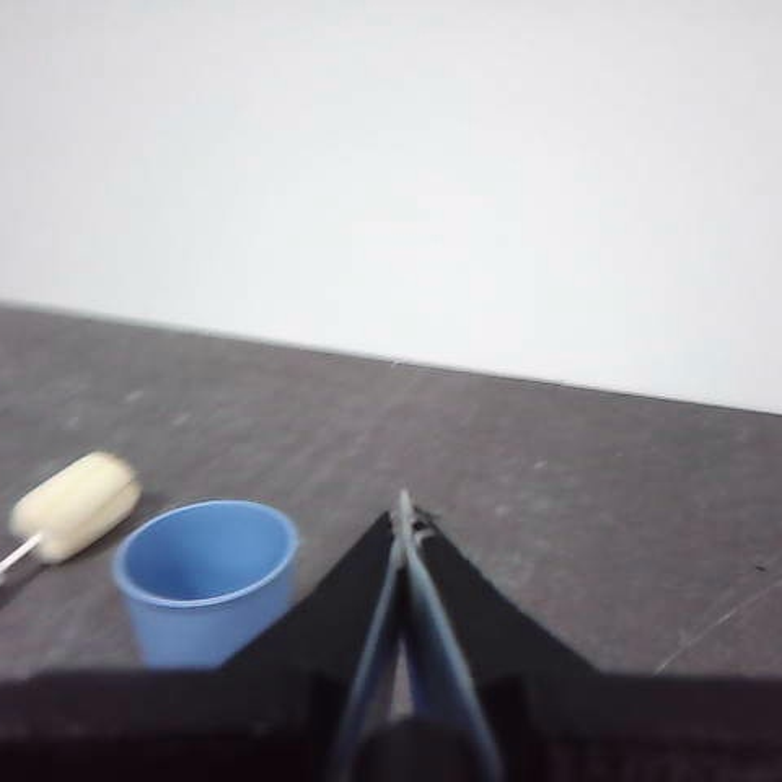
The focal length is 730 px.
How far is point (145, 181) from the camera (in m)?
0.84
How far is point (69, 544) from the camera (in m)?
0.50
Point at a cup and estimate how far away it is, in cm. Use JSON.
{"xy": [204, 579], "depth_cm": 37.6}
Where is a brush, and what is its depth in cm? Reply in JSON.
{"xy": [82, 507], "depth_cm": 50.2}
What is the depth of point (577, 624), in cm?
45.9
